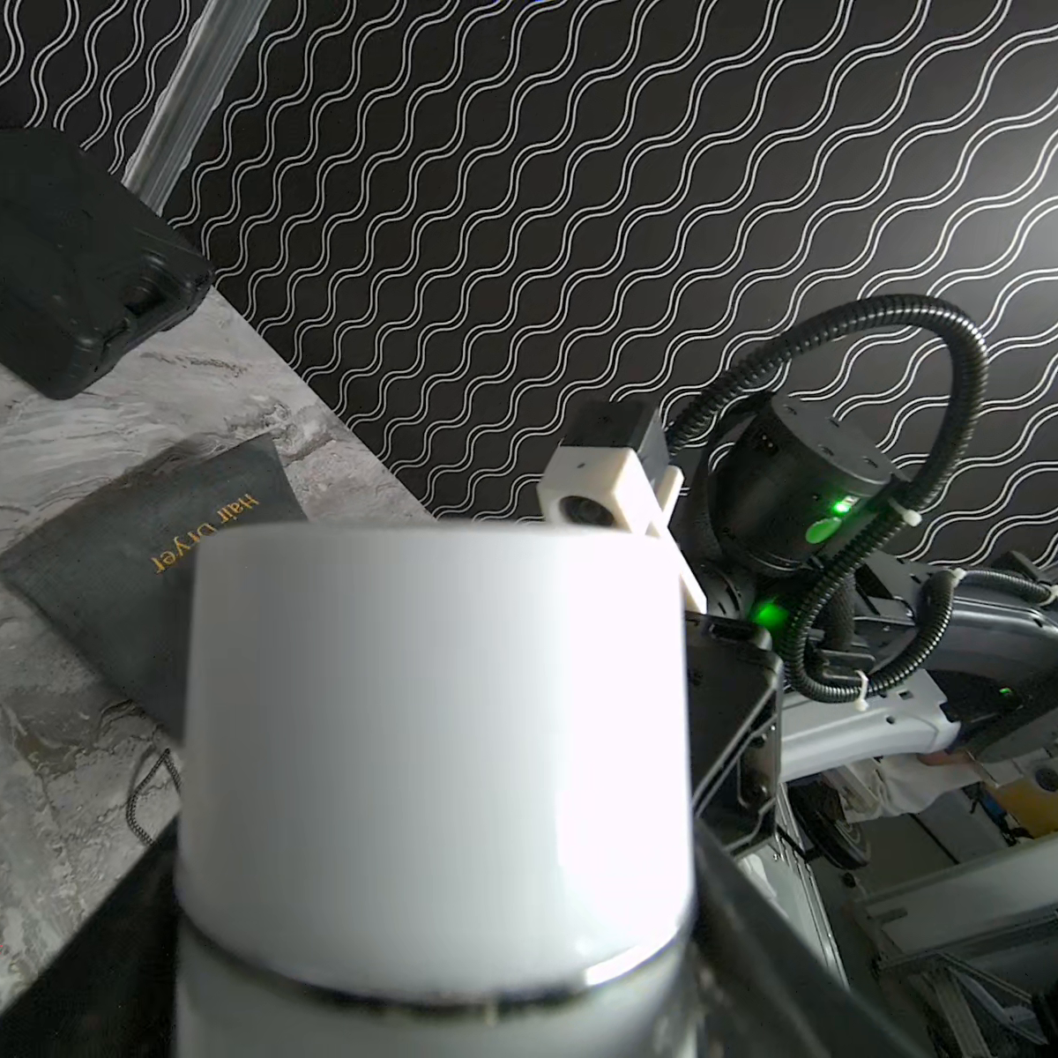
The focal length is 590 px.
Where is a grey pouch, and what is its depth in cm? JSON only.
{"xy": [175, 548], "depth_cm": 39.8}
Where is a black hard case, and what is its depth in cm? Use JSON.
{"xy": [3, 257], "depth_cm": 41.2}
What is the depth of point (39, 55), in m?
0.532
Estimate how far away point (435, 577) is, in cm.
6.2
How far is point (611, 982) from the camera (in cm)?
6.4
